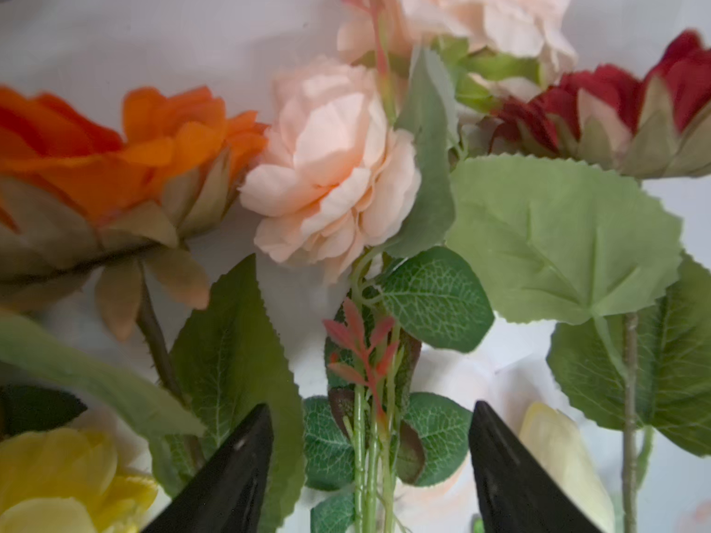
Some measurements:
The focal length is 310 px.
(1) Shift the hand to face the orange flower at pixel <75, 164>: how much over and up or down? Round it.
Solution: left by 2 inches, up by 3 inches
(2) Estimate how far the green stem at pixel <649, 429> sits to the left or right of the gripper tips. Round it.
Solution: right by 4 inches
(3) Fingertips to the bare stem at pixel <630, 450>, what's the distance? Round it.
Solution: 4 inches
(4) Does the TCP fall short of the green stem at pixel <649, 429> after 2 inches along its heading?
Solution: no
